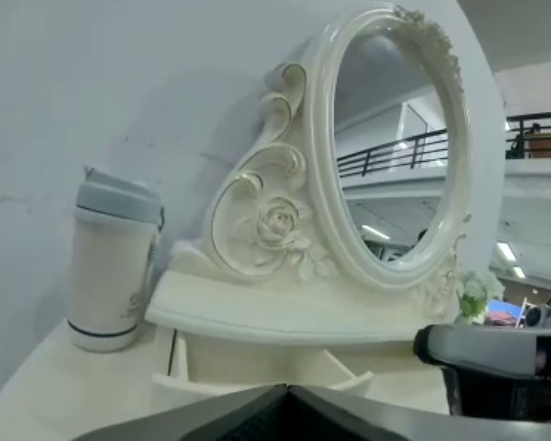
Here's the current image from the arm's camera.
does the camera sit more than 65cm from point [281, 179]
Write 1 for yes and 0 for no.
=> 0
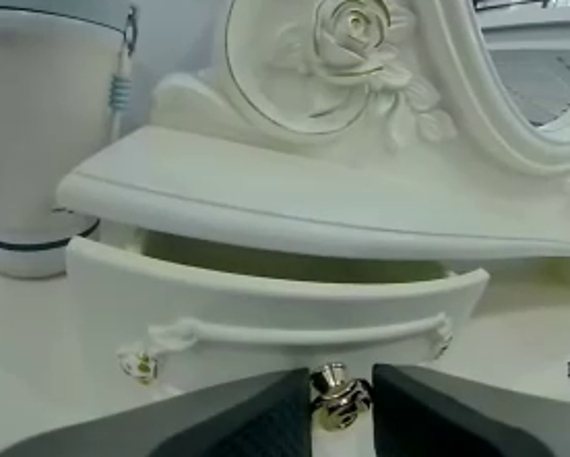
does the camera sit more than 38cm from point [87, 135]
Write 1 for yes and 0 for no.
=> 0
